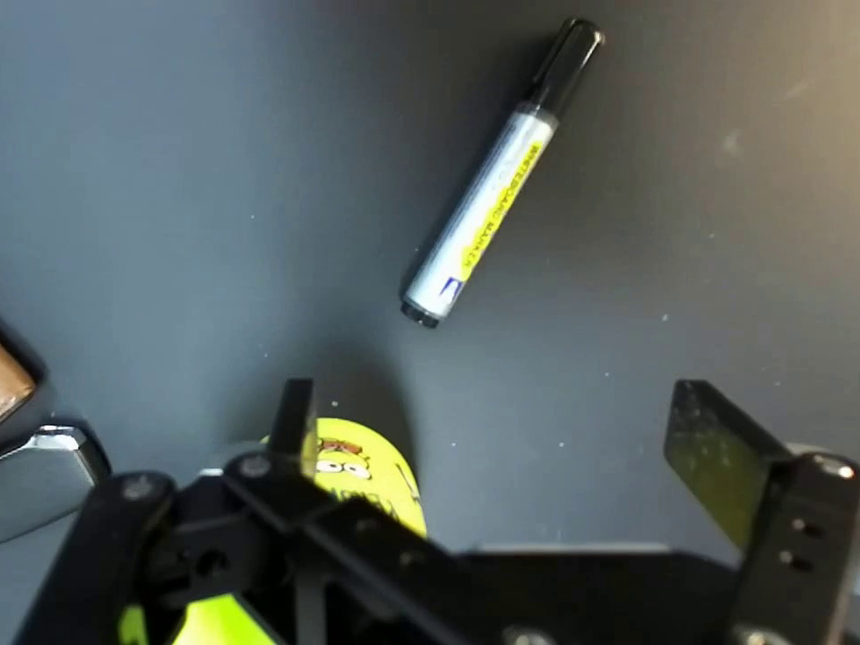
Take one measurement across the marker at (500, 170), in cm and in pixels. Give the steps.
Real span ≈ 1.7 cm
Endpoints: (485, 161), (523, 184)
Span in the image = sqrt((523 - 485)^2 + (184 - 161)^2) = 44 px
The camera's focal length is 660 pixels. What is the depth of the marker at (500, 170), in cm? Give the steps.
Distance = focal length * real span / span in the image = 660 * 1.7 / 44 = 25.5 cm
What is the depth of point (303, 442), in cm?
12.7
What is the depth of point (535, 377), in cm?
28.5
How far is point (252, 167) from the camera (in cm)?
26.7
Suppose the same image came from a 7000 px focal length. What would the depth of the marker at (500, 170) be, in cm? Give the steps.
Distance = focal length * real span / span in the image = 7000 * 1.7 / 44 = 270.5 cm
